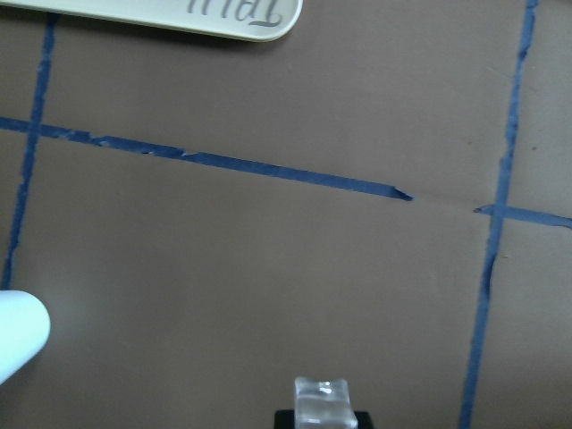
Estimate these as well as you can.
### what depth is the spot at pixel 286,395 at
[inches] Number only.
13.5

### Is it more than 20 in from the camera to the spot at pixel 204,41? (yes/no)
no

### How far away from the viewer does the spot at pixel 366,320 sit (inches)? Number only.
13.6

### Tell me the distance between the camera and the spot at pixel 285,75. [inches] Number only.
13.7

### How far back from the lens is the spot at pixel 183,256 (inches)? Number only.
13.6

